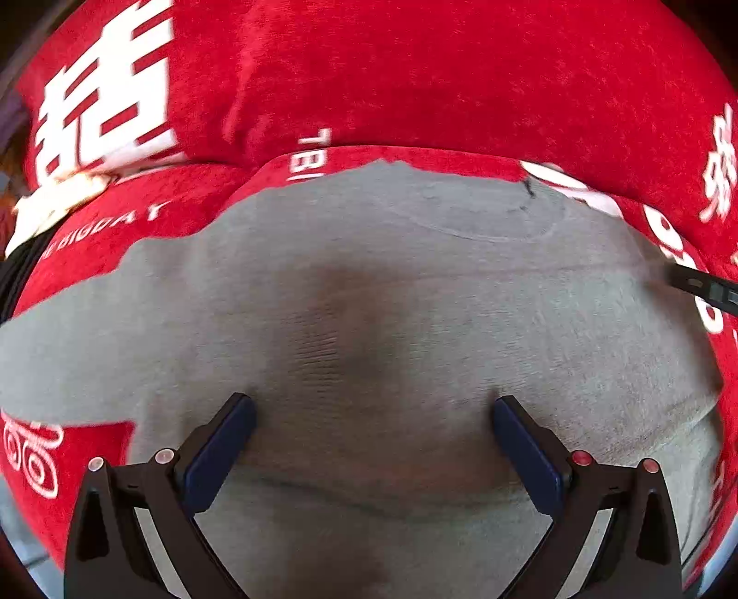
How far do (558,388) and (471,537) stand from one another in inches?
3.24

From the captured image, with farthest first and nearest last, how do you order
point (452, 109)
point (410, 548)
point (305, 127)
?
point (305, 127) → point (452, 109) → point (410, 548)

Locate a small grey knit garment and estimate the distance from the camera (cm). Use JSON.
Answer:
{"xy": [369, 286], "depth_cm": 14.9}

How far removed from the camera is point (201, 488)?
6.2cm

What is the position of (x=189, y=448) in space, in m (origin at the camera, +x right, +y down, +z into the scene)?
(-0.057, 0.042, 0.069)

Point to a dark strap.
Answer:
[19, 272]

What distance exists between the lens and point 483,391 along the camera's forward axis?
11.8cm

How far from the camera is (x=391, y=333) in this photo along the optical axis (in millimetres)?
134

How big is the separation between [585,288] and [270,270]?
20.0 centimetres

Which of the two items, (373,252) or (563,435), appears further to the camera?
(373,252)

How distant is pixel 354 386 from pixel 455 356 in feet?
0.16

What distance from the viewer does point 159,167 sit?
26.8 cm

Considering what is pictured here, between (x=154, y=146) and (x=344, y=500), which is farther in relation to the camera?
(x=154, y=146)

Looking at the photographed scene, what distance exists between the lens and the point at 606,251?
166mm

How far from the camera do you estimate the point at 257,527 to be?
0.288 ft

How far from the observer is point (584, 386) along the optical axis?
0.12 m

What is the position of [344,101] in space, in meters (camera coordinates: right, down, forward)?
(-0.023, -0.187, 0.198)

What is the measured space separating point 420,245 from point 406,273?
0.02 metres

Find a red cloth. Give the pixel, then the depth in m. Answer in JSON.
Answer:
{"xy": [415, 83], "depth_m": 0.175}

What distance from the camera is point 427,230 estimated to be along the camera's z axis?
17.3cm
